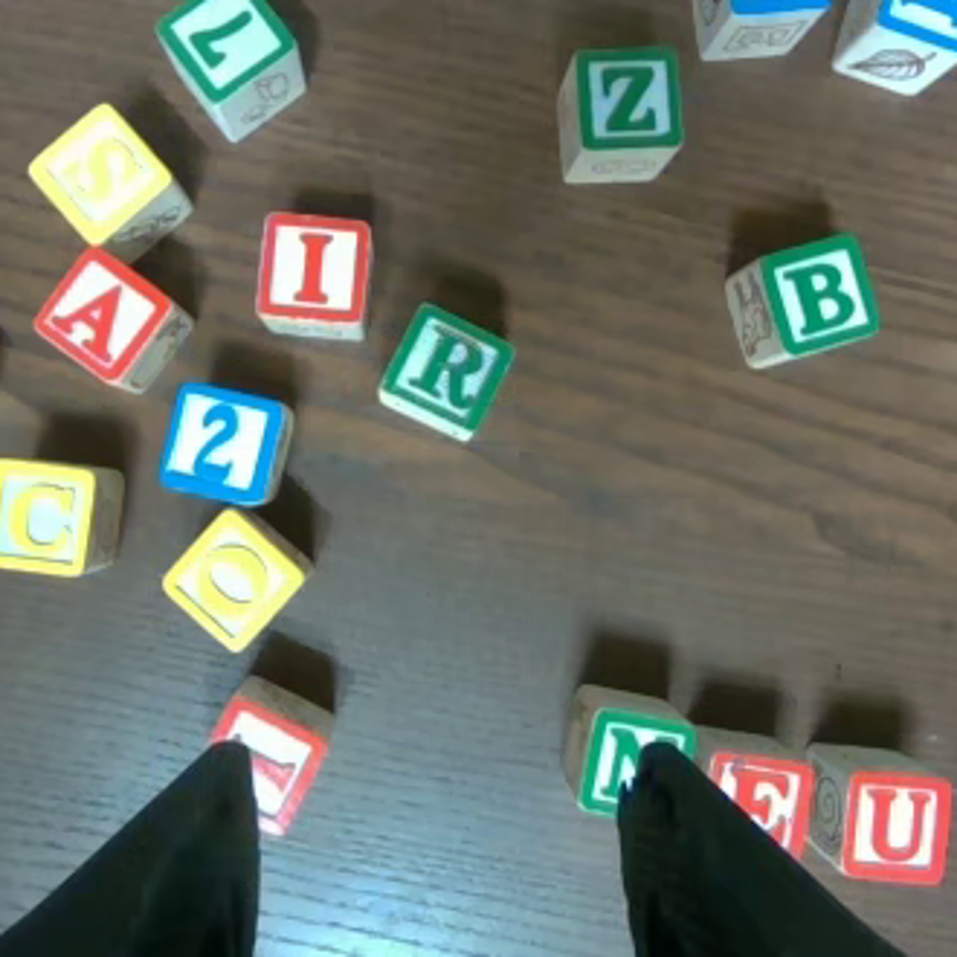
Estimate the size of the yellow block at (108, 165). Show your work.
Actual size ≈ 3.0 cm
Opposite edges: (58, 210), (139, 139)
Apparent size = √((139 − 58)² + (210 − 139)²) = 108 px
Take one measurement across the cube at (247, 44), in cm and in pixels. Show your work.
Actual size ≈ 3.2 cm
Opposite edges: (189, 89), (279, 21)
Apparent size = √((279 − 189)² + (89 − 21)²) = 113 px
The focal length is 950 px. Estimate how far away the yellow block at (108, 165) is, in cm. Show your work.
Distance from the camera = focal length × actual size / apparent size = 950 × 3.0 / 108 = 26.4 cm
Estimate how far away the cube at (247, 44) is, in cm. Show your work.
Distance from the camera = focal length × actual size / apparent size = 950 × 3.2 / 113 = 26.9 cm
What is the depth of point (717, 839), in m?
0.073
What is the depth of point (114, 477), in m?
0.280
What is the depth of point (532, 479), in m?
0.295
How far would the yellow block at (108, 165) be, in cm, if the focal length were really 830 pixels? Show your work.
Distance from the camera = focal length × actual size / apparent size = 830 × 3.0 / 108 = 23.1 cm
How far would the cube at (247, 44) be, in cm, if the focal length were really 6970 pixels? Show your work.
Distance from the camera = focal length × actual size / apparent size = 6970 × 3.2 / 113 = 197.4 cm
